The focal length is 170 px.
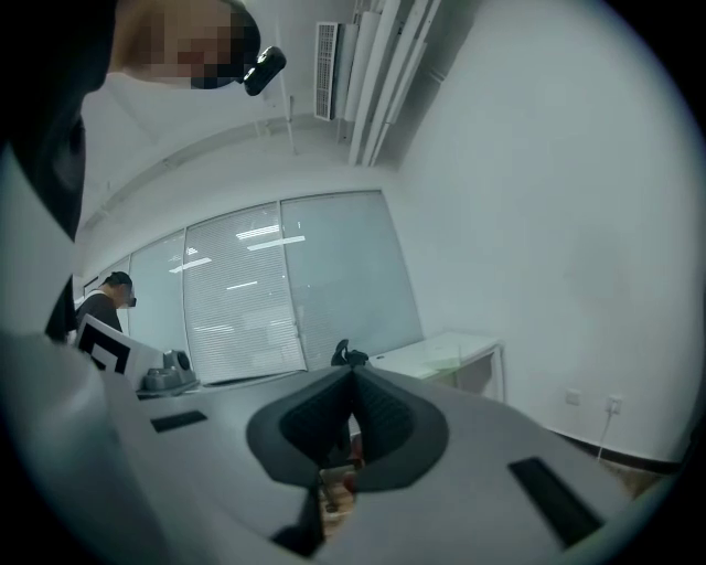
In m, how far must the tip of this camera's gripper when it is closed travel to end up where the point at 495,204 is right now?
1.23

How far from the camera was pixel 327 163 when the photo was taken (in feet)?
5.24

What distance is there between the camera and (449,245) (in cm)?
127.2

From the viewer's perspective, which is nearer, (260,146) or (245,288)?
(245,288)

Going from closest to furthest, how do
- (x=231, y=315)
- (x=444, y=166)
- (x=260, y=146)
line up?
(x=444, y=166) → (x=231, y=315) → (x=260, y=146)

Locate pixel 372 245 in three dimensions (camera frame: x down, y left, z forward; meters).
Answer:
(-0.355, -0.153, 1.530)

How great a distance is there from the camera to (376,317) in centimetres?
143.3

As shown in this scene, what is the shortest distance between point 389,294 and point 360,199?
3.283ft

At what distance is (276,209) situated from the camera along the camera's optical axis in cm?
143.9

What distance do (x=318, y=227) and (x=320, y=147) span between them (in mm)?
1112

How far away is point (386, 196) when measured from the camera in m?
1.63

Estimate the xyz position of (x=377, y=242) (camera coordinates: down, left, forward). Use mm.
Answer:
(-391, -207, 1545)

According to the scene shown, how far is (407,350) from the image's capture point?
1.27m

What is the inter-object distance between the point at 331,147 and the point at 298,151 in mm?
394

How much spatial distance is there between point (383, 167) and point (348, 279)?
4.597ft

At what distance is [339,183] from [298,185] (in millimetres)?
420

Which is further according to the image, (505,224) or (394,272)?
(394,272)

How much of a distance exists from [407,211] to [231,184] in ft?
6.38

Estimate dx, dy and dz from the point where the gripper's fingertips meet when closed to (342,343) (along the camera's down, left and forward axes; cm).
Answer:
(33.2, 7.9, 91.7)

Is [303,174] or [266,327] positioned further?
[303,174]

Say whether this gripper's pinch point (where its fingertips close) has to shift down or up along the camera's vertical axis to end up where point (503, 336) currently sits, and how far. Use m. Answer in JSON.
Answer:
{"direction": "down", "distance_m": 0.312}

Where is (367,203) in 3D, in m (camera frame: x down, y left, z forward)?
(-0.814, -0.121, 1.597)

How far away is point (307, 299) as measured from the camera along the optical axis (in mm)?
1362

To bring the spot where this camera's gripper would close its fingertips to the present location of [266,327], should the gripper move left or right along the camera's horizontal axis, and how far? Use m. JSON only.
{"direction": "left", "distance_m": 0.741}

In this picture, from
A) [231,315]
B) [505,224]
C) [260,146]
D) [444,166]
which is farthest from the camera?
[260,146]

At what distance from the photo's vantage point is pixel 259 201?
141.7 centimetres

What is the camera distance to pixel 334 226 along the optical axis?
150.2 cm
